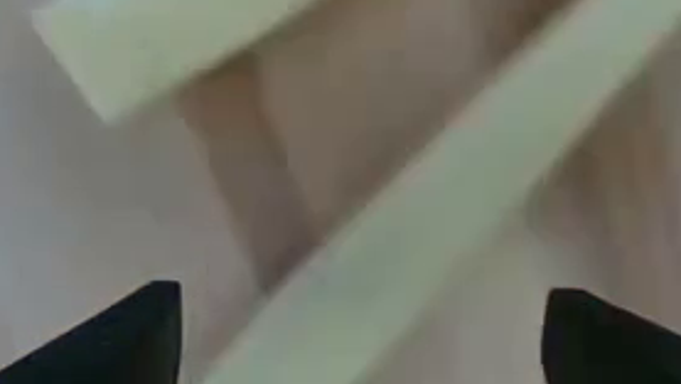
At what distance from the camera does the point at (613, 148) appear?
I'd say 135mm.
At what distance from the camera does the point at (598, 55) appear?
I'd say 122mm.
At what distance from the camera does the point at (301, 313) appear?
I'd say 132mm.
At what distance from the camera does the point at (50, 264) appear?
I'd say 144mm.
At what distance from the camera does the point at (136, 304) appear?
I'd say 94mm.
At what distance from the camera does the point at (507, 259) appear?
I'd say 143mm.
